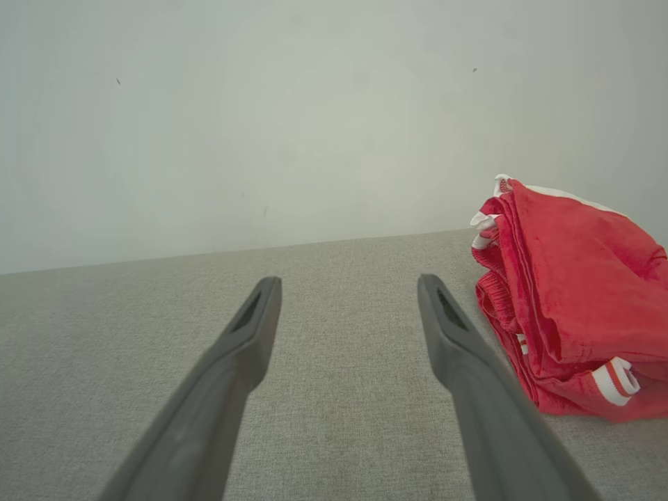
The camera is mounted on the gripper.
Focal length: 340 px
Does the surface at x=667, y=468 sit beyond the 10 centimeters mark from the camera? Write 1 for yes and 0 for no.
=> 1
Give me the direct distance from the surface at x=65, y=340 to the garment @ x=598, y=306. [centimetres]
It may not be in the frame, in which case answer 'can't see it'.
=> 44.8 centimeters.
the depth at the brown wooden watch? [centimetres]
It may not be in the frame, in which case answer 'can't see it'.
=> can't see it
